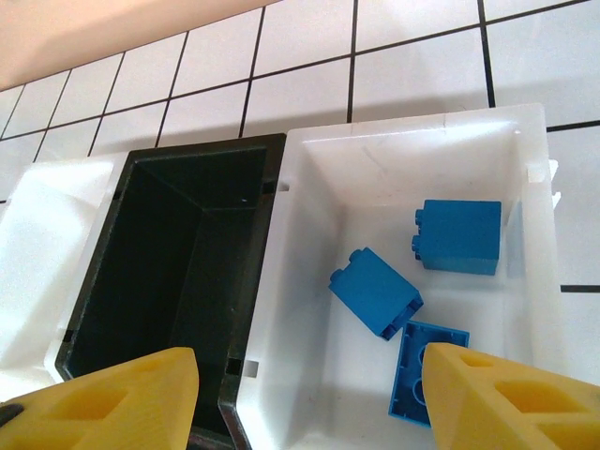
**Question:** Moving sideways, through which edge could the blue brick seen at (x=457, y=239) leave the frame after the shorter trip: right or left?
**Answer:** right

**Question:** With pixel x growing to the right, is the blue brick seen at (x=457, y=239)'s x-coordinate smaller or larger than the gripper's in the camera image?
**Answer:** larger

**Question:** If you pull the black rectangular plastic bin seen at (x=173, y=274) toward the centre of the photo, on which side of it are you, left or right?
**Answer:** right

